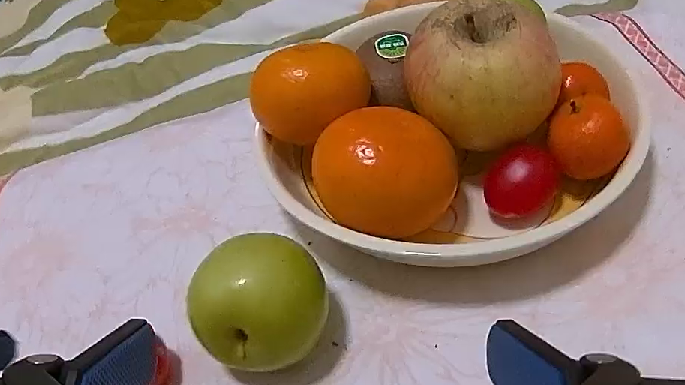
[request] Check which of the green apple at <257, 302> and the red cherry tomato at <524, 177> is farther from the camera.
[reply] the red cherry tomato
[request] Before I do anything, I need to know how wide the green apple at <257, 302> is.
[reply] 5.4 centimeters
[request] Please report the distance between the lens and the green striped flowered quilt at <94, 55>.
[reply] 88.0 centimeters
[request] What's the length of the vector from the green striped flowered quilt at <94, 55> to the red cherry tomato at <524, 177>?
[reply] 83.1 centimeters
